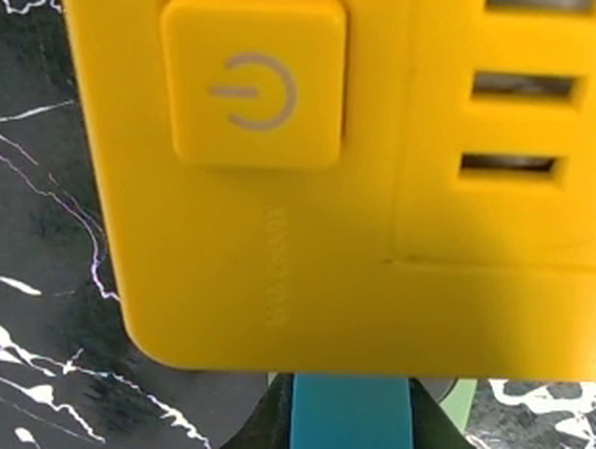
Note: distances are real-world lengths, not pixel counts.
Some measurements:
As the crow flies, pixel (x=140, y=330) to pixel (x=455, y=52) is 36 millimeters.
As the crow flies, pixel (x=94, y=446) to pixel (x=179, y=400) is 36 millimeters.
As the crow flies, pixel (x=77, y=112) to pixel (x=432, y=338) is 116 millimeters.
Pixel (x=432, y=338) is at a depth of 66 millimeters.
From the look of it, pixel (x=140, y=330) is 67 millimeters from the camera.
